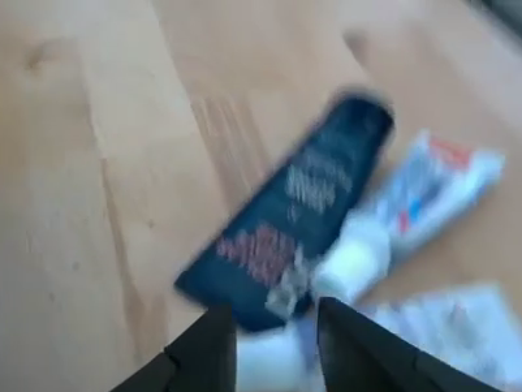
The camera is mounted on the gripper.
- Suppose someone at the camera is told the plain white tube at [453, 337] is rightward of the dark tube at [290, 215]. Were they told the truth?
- Yes.
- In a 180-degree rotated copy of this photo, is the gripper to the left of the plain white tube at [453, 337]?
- No.
